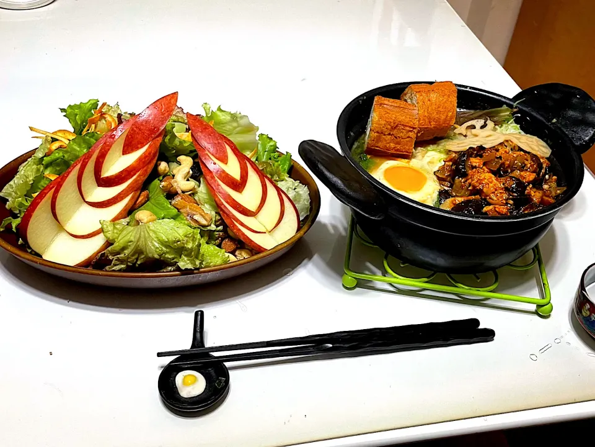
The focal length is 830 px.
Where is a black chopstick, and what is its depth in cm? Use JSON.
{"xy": [354, 348], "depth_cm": 55.9}
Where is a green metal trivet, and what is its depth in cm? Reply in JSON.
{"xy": [456, 285], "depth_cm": 60.4}
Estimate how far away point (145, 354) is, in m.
0.560
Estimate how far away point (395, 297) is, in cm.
61.2
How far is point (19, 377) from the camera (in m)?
0.541
